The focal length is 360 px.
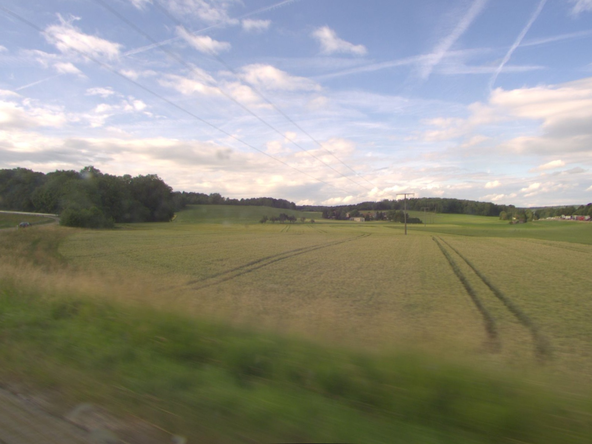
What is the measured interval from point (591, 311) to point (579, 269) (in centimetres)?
1936

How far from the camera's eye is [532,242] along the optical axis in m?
77.1

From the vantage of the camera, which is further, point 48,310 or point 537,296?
point 537,296

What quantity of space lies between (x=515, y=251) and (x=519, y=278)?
3015 centimetres

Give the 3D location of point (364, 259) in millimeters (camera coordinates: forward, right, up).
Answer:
(41909, 7996, -4231)

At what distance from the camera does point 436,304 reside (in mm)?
21358

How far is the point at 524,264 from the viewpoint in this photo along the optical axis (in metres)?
39.1

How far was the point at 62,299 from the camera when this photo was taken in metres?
7.82

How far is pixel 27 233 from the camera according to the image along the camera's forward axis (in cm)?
6423

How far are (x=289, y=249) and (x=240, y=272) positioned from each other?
19.9 metres

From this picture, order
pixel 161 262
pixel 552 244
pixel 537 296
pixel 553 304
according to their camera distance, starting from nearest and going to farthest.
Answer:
pixel 553 304 < pixel 537 296 < pixel 161 262 < pixel 552 244

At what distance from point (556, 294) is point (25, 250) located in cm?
5169

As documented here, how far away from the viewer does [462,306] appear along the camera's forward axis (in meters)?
20.8

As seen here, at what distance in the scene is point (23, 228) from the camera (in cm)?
7305

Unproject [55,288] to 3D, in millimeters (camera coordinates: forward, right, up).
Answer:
(8001, -5149, -1366)

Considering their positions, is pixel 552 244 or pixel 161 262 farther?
pixel 552 244

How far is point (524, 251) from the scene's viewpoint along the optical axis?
55690mm

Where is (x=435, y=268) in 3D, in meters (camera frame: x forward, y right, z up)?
(35.08, 13.73, -4.37)

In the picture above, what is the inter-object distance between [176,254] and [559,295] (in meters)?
40.2

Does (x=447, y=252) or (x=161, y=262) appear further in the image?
(x=447, y=252)

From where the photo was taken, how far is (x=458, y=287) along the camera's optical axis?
86.7ft

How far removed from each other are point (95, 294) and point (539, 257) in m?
54.8

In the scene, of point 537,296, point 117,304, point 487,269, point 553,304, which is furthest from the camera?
point 487,269
